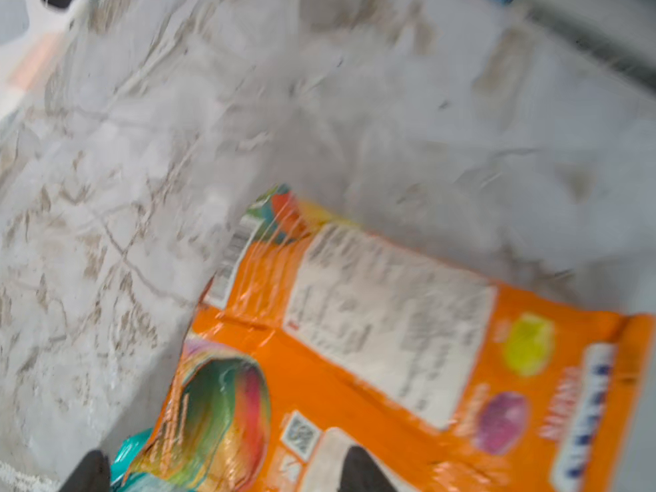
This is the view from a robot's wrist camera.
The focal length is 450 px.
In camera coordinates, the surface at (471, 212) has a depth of 0.19 metres.
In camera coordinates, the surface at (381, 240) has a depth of 0.17 metres.
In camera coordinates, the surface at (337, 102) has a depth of 0.21 metres.
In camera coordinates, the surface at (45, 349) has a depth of 0.25 metres.
